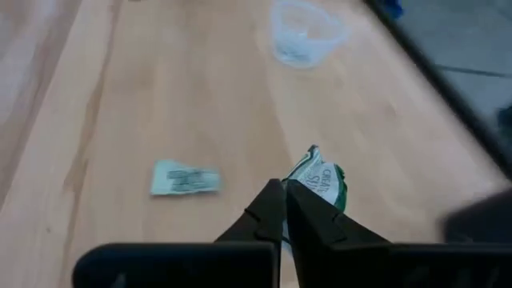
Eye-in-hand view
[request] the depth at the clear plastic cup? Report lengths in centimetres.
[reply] 38.0 centimetres.
